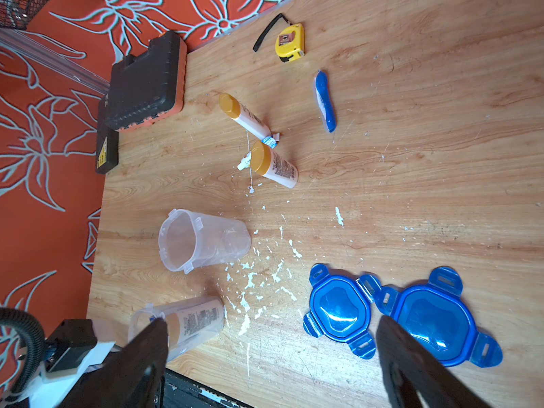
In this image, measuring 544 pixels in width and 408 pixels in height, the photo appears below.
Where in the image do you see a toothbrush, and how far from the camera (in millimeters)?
[324, 100], 379 millimeters

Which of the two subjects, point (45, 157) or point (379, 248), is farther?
point (45, 157)

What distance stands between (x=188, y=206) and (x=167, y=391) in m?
0.361

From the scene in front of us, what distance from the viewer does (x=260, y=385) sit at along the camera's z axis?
385mm

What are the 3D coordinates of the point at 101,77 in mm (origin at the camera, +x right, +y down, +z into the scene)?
(-567, -394, 754)

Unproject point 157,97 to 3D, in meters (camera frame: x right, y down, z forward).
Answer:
(-0.275, -0.240, 0.545)

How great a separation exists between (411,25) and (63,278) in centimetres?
99.7

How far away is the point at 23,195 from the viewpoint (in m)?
0.609

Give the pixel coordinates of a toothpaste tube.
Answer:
[269, 140]

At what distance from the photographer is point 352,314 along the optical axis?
1.062ft

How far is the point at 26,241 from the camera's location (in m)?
0.611

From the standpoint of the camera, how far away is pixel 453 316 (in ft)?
0.889

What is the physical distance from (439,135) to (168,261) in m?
0.414

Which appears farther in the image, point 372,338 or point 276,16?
point 276,16

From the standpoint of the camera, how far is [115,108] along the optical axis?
2.075 feet

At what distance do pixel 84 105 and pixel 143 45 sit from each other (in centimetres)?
29.5

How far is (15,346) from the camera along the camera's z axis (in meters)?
0.592

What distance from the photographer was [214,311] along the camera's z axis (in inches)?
16.46

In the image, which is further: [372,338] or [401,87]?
[401,87]
